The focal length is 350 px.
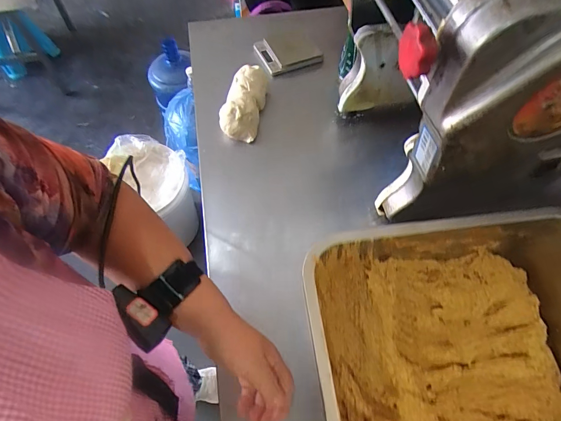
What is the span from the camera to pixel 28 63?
1.583 metres

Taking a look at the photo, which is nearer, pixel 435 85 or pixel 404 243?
pixel 435 85

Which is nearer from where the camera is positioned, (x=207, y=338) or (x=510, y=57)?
(x=510, y=57)

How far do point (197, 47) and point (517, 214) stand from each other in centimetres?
73.6

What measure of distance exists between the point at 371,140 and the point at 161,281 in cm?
46.1

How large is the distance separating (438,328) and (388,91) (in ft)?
1.340

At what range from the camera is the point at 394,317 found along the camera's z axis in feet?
1.424

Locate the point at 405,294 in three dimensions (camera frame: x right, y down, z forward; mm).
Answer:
(166, 112, 466)

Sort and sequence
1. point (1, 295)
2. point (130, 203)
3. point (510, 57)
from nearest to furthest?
1. point (1, 295)
2. point (510, 57)
3. point (130, 203)

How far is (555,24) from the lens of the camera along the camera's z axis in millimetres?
274

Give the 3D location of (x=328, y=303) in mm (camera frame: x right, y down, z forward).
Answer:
(62, 119, 452)

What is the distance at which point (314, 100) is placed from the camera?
0.790 m

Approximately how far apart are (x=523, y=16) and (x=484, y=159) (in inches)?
6.93

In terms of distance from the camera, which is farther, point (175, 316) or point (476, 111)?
point (175, 316)

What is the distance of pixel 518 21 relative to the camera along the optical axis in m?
0.265

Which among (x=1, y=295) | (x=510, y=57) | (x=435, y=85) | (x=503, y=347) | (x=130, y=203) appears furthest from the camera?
(x=503, y=347)

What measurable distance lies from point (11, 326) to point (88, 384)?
0.224ft

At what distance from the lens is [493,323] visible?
1.533ft

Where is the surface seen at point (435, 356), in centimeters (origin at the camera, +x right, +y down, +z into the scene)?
(20.1, 18.8, 45.5)

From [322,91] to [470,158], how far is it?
18.30 inches

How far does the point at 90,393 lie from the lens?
242 mm

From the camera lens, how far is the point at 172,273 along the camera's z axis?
37.9 centimetres

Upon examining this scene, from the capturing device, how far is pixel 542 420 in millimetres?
397
